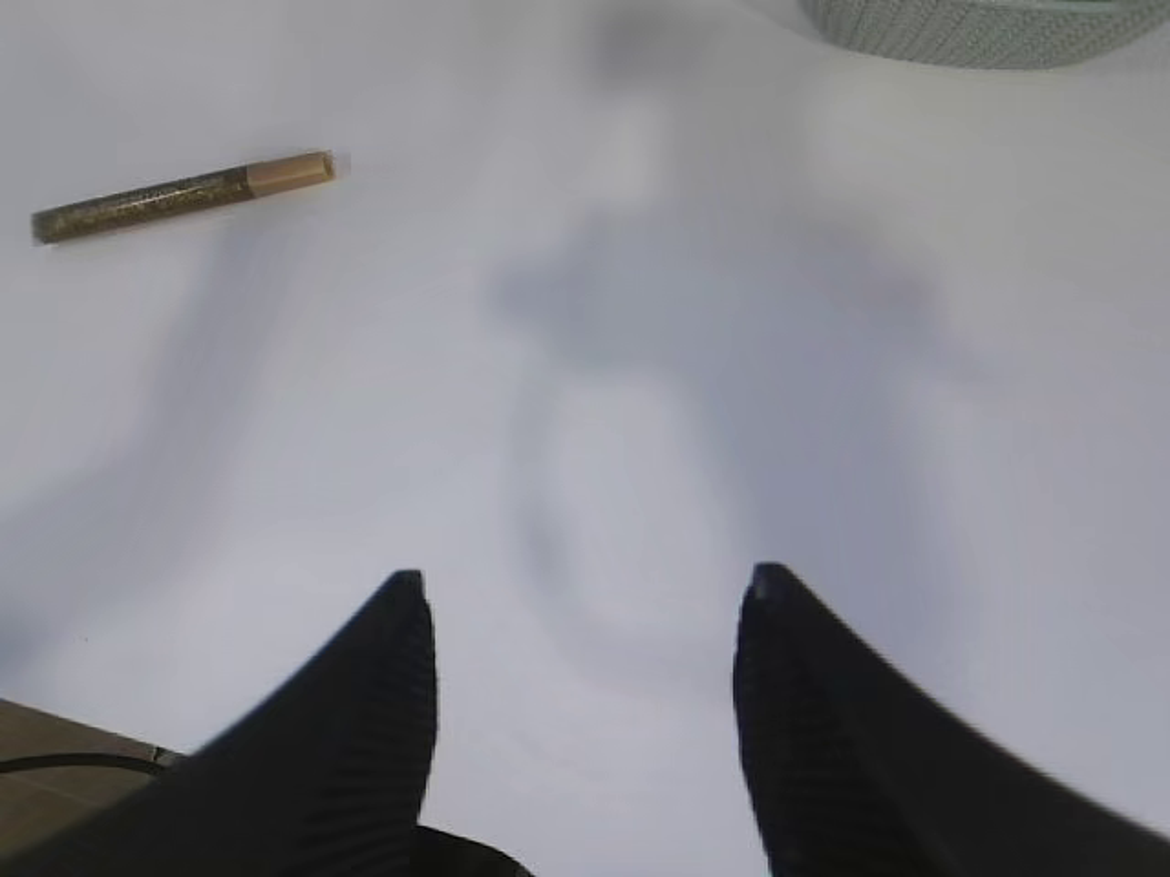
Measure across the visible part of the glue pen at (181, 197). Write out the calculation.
Physical size ~ 13.2 cm
Endpoints: (32, 231), (335, 163)
Size in pixels = sqrt((335 - 32)**2 + (231 - 163)**2) = 311 px
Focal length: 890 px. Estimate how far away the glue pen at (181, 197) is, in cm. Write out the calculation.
Depth = focal length * physical size / size in pixels = 890 * 13.2 / 311 = 37.8 cm
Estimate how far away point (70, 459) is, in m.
0.38
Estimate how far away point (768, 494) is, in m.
0.36
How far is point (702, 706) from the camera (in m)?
0.35
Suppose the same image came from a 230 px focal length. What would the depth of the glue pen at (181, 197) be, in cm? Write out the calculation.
Depth = focal length * physical size / size in pixels = 230 * 13.2 / 311 = 9.8 cm
